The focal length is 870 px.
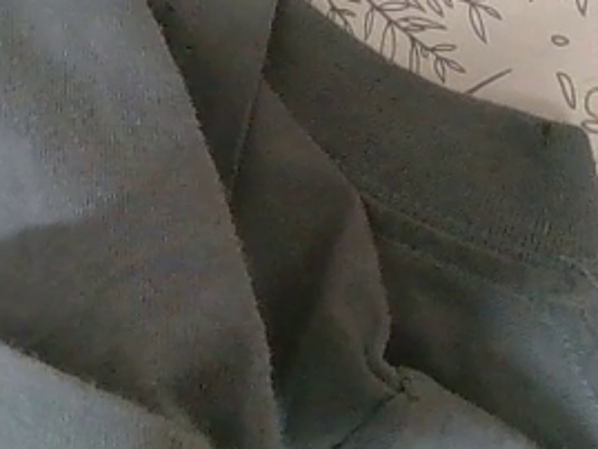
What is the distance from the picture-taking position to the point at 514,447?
0.484 ft

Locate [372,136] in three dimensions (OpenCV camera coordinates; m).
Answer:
(0.014, -0.017, 0.165)

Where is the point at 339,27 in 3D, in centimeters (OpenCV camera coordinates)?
(0.8, -3.9, 17.0)

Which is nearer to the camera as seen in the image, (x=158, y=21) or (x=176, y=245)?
(x=176, y=245)

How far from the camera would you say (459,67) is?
6.45 inches

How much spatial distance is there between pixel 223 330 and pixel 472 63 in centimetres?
6.9

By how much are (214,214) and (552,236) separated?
0.196 feet

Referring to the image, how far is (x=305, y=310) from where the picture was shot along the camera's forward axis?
15.8 cm

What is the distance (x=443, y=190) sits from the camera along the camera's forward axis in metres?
0.161

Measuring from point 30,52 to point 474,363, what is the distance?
0.330ft

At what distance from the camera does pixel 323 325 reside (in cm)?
15.4

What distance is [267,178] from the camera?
0.538ft

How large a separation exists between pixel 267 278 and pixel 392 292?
23 millimetres

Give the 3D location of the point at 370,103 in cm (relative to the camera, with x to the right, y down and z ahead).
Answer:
(1.4, -2.3, 16.6)

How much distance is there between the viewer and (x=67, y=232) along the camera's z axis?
0.507 ft

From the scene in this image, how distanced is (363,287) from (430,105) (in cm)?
3.7

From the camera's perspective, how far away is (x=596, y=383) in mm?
152

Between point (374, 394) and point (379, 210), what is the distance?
34mm

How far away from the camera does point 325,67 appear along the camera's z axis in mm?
169
